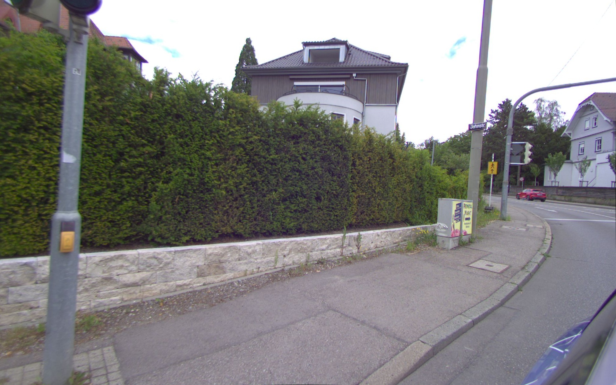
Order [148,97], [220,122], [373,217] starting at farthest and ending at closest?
1. [373,217]
2. [220,122]
3. [148,97]

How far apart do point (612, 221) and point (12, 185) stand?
19.8 m

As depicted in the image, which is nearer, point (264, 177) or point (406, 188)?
point (264, 177)

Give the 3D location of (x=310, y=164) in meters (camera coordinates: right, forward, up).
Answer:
(0.12, 5.92, 0.44)

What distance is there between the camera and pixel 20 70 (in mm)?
3430

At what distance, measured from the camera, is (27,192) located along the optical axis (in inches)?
129

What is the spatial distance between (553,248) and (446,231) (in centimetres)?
330

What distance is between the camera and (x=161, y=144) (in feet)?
13.7

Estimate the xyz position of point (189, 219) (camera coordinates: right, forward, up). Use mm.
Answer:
(-1572, 4359, -409)

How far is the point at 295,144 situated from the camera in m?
5.74

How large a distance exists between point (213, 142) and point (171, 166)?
0.72 m

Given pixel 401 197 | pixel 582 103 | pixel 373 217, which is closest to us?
pixel 373 217

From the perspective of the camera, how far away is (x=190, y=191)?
4403mm

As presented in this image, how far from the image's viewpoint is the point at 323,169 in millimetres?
6286

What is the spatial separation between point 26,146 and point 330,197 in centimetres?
460

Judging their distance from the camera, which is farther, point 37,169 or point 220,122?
point 220,122

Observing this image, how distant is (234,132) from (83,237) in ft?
7.65

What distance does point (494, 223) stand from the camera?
1172cm

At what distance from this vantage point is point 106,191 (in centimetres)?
374

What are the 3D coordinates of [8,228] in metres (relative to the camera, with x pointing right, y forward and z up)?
(-2.95, 3.18, -0.39)

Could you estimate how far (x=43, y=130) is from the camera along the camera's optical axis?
134 inches

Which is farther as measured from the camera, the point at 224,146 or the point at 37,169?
the point at 224,146

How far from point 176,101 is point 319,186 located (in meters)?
2.96
